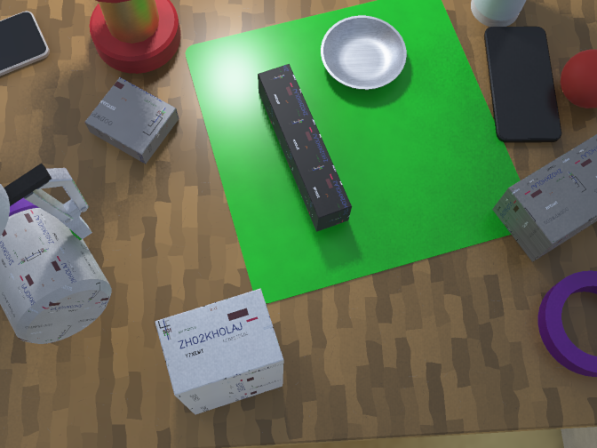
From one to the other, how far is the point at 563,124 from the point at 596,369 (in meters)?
0.296

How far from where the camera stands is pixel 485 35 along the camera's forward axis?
91.3 cm

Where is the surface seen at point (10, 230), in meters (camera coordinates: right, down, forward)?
(-0.230, 0.005, 0.580)

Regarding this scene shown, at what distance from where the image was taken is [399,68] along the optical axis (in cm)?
87.8

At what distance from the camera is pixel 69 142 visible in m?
0.857

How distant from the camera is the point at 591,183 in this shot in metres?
0.784

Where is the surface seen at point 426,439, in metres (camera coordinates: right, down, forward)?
(0.254, 0.426, 1.452)

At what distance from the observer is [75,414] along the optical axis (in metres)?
0.751

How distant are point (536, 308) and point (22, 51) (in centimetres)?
67.4

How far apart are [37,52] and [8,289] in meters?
0.424

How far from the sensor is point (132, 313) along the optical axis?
78.9cm

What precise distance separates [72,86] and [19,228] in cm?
35.0

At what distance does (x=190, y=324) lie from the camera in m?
0.623

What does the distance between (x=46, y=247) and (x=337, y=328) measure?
33.5cm

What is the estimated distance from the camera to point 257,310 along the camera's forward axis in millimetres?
629

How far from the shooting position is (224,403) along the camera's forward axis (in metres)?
0.743

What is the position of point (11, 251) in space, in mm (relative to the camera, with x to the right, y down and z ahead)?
(-226, 21, 573)

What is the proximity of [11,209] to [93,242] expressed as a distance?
0.740 feet
